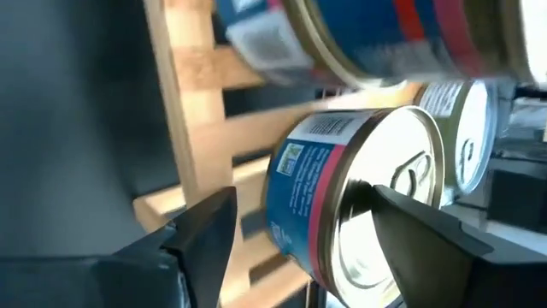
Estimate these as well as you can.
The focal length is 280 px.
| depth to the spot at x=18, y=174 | 19.7 centimetres. |
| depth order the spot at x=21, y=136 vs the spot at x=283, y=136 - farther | The spot at x=21, y=136. |
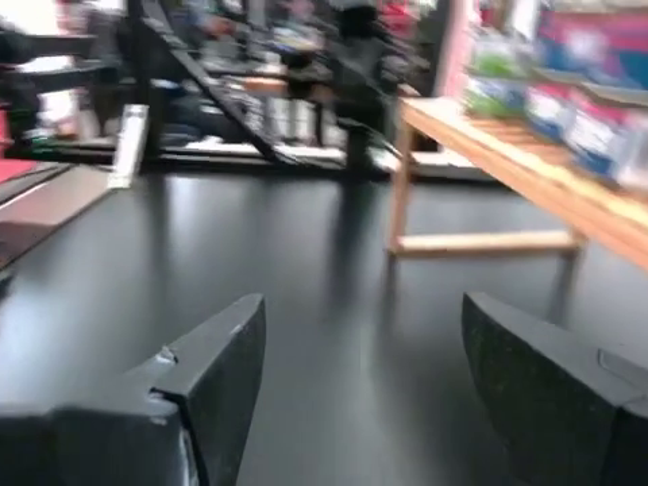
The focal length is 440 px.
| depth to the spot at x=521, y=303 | 42.9 centimetres. |
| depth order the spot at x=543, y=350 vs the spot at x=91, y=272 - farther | The spot at x=91, y=272. |
